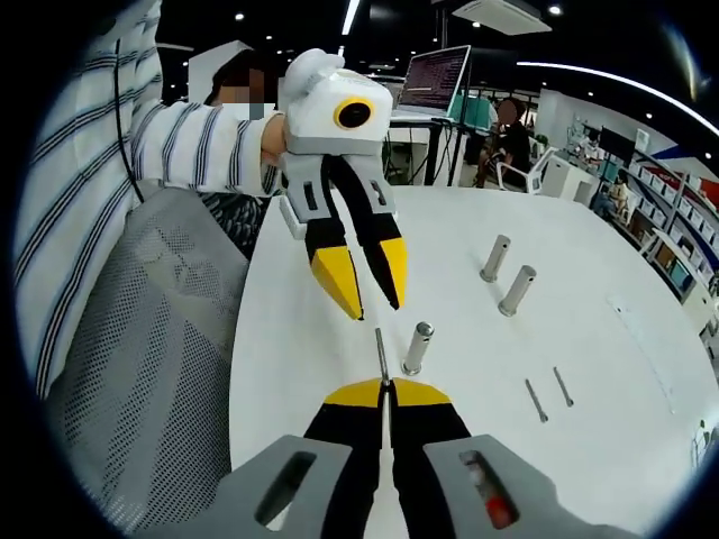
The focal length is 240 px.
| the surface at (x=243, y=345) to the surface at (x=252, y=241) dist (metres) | 0.52 |
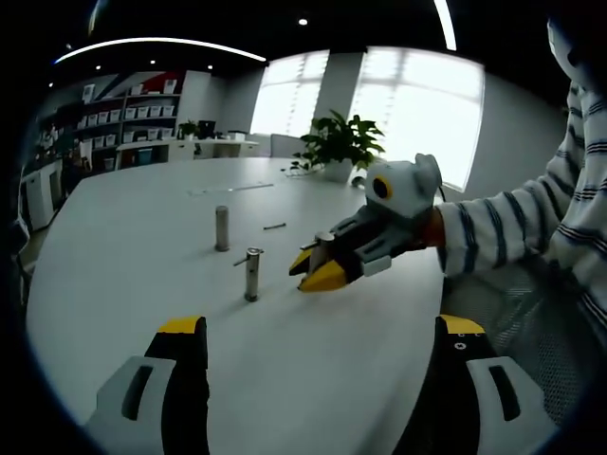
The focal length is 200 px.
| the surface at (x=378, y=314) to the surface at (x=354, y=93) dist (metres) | 3.03 |
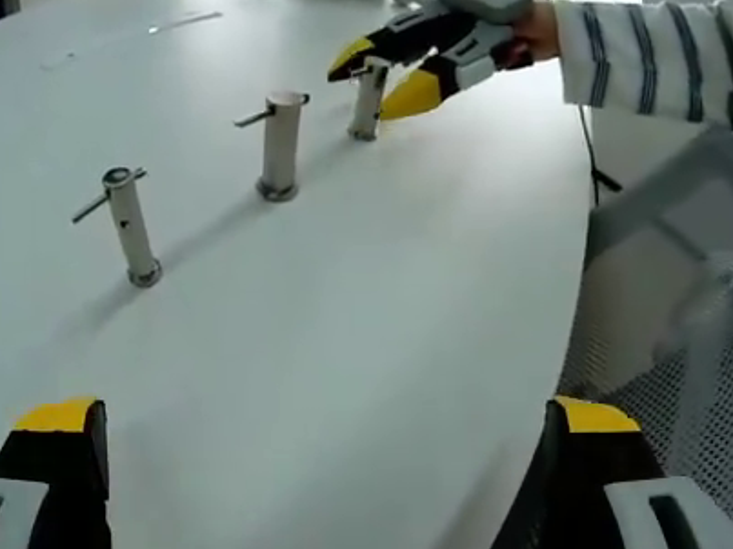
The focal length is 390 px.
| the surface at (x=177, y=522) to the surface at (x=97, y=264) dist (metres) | 0.14 |
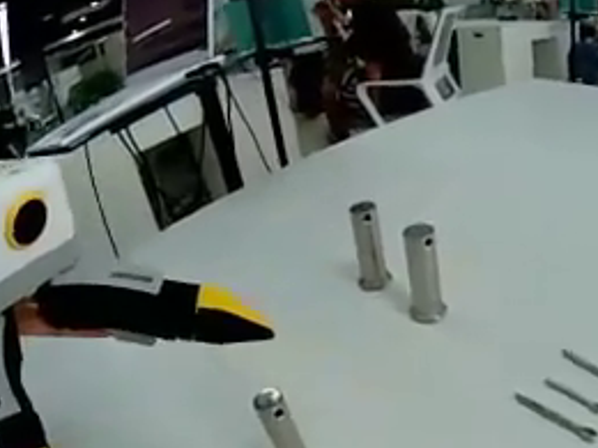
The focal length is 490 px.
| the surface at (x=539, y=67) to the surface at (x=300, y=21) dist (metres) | 2.43 |
